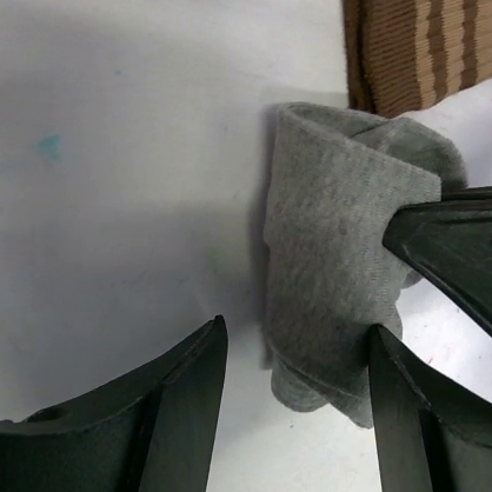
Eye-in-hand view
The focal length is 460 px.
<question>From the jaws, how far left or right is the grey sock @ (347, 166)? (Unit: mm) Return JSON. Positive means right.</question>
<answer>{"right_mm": 15}</answer>
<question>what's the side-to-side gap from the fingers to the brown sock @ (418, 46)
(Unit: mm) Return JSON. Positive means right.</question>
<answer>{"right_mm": 42}</answer>
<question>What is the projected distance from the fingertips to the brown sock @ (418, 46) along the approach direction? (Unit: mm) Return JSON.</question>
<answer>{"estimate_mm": 93}</answer>
